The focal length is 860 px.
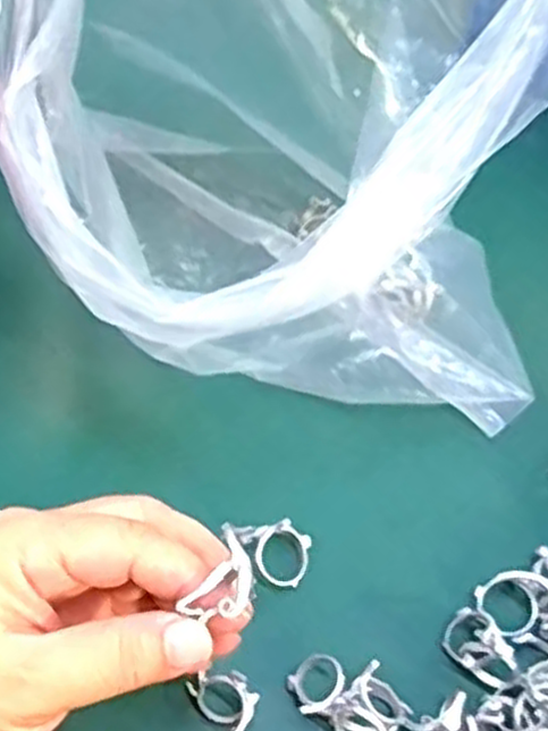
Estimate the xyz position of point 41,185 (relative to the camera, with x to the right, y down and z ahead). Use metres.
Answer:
(-0.084, -0.063, 0.314)

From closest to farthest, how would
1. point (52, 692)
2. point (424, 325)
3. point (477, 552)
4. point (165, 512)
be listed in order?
point (52, 692), point (165, 512), point (477, 552), point (424, 325)

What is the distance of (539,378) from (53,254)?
9.95 inches

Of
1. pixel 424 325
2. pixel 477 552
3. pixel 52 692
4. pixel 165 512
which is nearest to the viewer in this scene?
pixel 52 692

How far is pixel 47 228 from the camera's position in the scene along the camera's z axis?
306 millimetres

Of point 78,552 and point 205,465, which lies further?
point 205,465

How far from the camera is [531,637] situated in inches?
14.02

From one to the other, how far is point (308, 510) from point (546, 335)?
6.25 inches

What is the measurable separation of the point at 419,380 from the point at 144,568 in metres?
0.226

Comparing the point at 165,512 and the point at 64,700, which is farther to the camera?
the point at 165,512

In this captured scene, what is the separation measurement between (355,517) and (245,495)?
0.050m

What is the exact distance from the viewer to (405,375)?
434 mm

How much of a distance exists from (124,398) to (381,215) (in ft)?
0.515

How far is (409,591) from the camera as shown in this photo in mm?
369

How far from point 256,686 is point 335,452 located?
117 mm

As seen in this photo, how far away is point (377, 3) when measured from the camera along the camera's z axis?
41.8cm

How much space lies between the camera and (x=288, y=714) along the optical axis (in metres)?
0.335

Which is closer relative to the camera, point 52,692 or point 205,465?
point 52,692

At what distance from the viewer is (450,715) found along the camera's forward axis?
32.1cm

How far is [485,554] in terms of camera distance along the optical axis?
1.259ft

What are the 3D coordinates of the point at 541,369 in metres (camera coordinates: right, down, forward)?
(0.128, 0.005, 0.448)

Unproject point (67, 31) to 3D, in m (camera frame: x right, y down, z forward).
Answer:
(-0.079, -0.123, 0.337)

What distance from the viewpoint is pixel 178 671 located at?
0.776 ft
